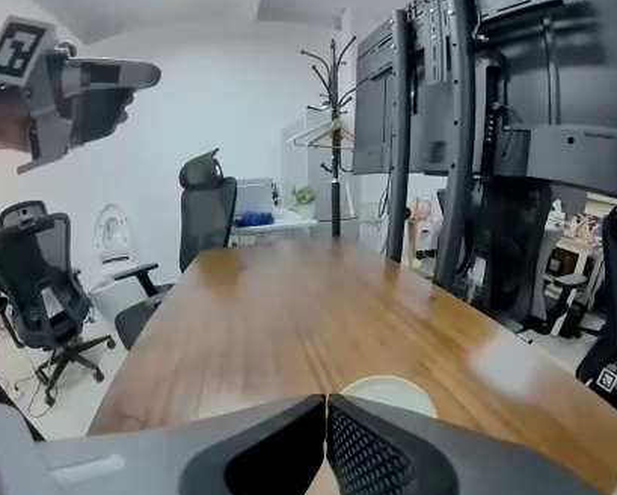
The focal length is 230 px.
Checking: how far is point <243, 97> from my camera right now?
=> About 1.918 meters.
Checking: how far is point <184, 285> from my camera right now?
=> About 0.511 meters.
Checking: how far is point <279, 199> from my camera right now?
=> About 2.175 meters.
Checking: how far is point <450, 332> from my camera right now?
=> About 0.281 meters.
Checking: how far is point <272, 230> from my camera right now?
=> About 1.188 meters.
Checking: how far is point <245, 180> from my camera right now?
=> About 1.254 meters.
